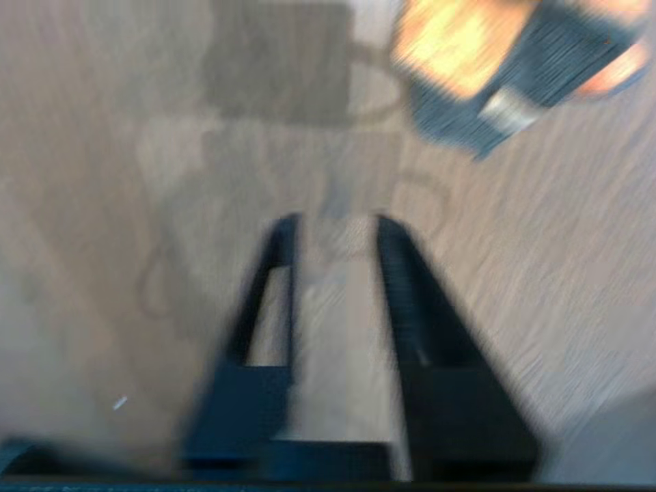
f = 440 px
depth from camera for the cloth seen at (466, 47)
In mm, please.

198 mm.

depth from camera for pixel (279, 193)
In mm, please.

280 mm.

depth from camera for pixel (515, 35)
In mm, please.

192 mm.

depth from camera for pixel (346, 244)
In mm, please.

309 mm.

